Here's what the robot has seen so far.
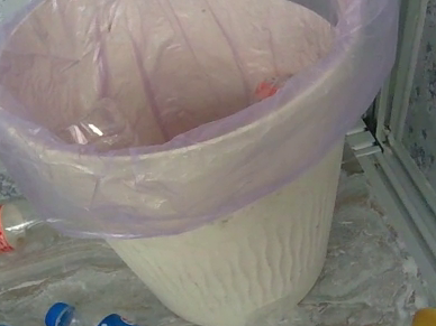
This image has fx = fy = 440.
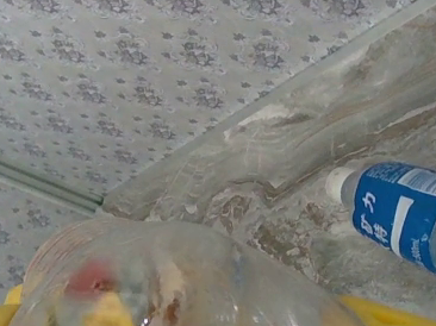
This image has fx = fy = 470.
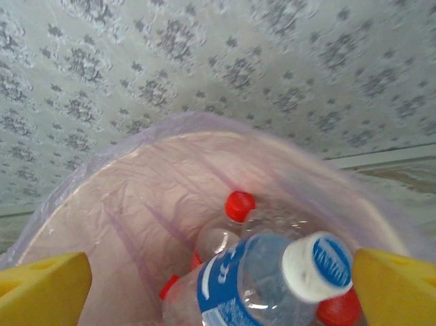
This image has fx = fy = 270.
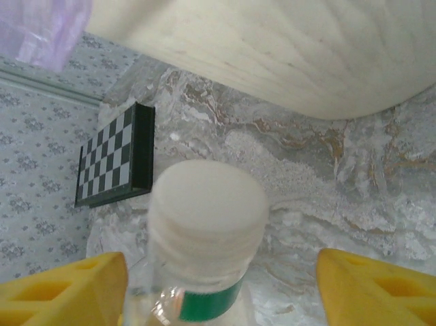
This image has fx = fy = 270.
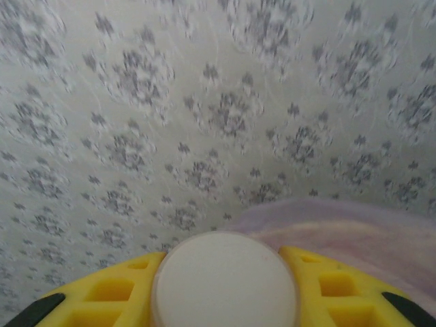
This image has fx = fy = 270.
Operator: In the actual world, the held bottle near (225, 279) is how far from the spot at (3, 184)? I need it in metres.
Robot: Around 0.346 m
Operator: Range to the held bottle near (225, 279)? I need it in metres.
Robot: Around 0.068 m
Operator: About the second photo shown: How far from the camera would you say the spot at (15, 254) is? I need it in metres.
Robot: Around 0.836 m
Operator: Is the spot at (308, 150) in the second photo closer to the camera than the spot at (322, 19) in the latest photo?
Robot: No
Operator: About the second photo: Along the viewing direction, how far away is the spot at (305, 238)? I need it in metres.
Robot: Around 0.459 m
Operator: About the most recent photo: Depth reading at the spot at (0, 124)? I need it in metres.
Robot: Around 0.251 m
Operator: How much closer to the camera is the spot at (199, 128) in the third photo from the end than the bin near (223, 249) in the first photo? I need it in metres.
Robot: 0.104 m
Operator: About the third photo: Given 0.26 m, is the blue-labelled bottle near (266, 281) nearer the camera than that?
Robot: Yes
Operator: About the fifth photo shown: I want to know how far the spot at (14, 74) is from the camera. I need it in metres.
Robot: Around 0.218 m
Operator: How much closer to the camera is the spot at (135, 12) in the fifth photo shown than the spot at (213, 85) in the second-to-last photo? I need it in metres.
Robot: 0.225 m
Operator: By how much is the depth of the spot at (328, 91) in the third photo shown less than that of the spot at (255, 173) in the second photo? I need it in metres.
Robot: 0.204 m
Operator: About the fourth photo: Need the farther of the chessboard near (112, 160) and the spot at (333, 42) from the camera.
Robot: The chessboard near (112, 160)
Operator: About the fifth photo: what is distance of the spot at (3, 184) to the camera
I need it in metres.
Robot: Around 0.305 m
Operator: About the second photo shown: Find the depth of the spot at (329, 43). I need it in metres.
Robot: Around 0.557 m
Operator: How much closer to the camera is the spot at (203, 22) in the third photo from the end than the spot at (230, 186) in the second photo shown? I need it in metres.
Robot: 0.319 m
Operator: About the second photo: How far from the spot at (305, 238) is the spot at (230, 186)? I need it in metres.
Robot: Around 0.154 m
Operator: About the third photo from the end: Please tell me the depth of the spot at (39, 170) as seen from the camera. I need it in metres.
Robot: Around 0.518 m
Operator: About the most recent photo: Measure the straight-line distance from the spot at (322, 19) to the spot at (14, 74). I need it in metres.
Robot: Around 0.251 m
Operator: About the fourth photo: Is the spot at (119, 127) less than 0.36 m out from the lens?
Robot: No
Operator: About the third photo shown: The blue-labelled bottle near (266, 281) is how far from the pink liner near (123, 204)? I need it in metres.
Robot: Around 0.154 m
